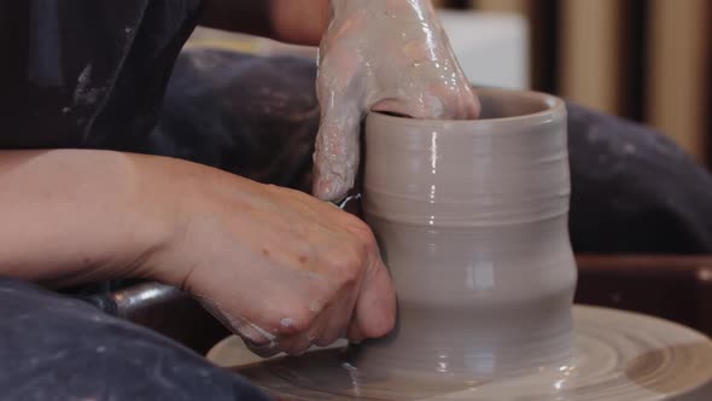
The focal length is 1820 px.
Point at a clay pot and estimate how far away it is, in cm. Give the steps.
Location: (473, 237)
Edge pixels: (471, 375), (480, 89)
Size in the image = √((480 - 471)² + (375 - 89)²) = 286 px
Physical size ≈ 14.0 cm
Distance from the camera = focal length · physical size / size in the image = 1820 · 14.0 / 286 = 89.1 cm
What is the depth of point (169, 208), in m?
0.822
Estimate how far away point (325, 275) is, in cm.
84.4
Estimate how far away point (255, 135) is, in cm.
115.3
